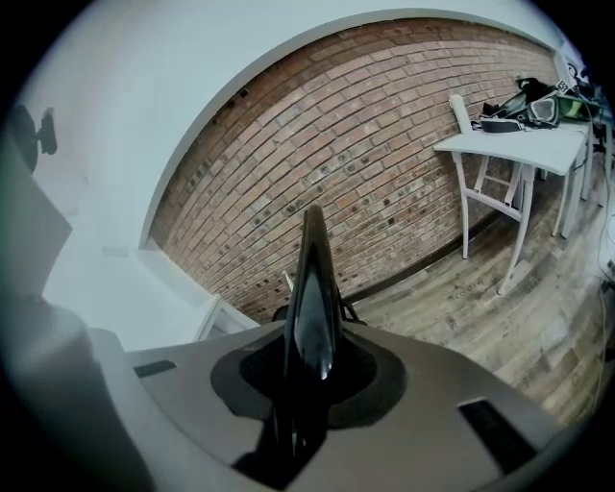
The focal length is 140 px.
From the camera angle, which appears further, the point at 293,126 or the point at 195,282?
the point at 195,282

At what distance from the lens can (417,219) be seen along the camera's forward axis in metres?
0.701

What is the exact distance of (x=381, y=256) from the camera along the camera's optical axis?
83.6cm

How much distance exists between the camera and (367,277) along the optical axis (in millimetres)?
931

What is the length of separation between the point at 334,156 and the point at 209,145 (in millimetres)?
604

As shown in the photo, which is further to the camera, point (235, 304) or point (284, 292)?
point (235, 304)

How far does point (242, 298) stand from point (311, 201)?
942mm

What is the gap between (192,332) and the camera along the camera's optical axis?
0.599m

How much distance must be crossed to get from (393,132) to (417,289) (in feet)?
2.968

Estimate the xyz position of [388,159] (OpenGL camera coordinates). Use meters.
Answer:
(0.350, 0.405, -0.557)

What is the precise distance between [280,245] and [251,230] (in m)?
0.183

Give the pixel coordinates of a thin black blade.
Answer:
(313, 289)

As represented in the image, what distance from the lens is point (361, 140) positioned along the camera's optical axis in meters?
0.524

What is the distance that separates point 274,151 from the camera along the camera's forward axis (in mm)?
559

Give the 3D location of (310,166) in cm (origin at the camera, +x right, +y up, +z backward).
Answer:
(-0.4, 36.3, -59.3)

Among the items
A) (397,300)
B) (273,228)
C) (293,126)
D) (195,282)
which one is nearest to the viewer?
(293,126)

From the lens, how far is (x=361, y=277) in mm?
931

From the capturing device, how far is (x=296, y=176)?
61.7 centimetres
